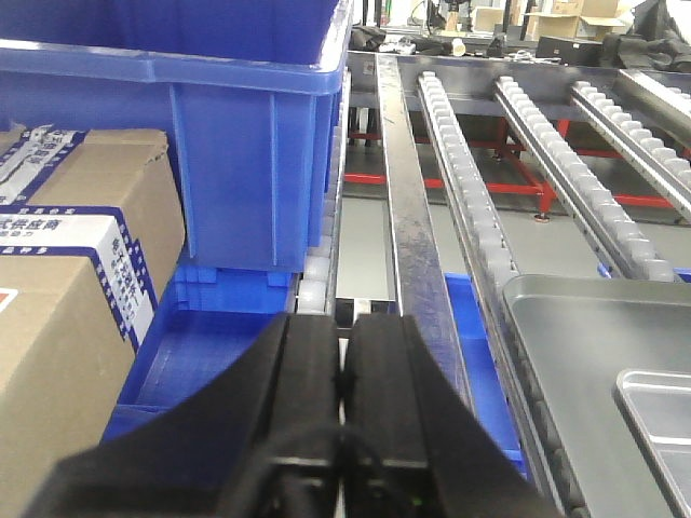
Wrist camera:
Of the spot at pixel (515, 475) and the steel rail near (410, 237), the one in front from the camera's view is the spot at pixel (515, 475).
Relative to the camera, the spot at pixel (49, 386) sits at a depth of 8.8in.
Comparing the spot at pixel (234, 209) with the spot at pixel (393, 445), the object at greater depth is the spot at pixel (234, 209).
The range from the camera to the spot at pixel (661, 125) is 34.9in.
